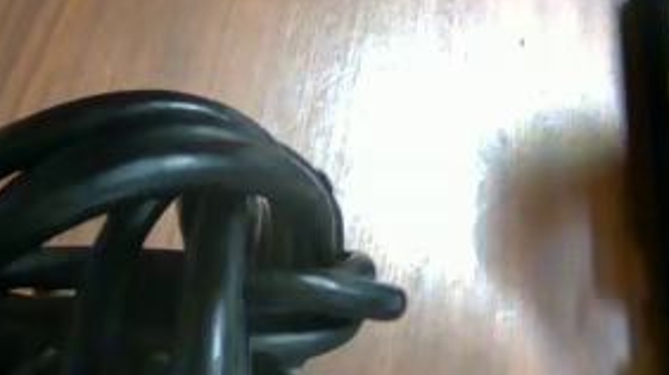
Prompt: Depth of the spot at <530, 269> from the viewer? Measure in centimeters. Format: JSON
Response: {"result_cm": 38.8}

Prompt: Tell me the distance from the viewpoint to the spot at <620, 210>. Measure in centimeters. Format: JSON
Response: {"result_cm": 42.7}

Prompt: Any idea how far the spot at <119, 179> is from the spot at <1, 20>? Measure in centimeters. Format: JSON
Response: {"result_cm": 26.0}

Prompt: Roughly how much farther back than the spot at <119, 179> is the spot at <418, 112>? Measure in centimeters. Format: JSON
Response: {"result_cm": 29.8}

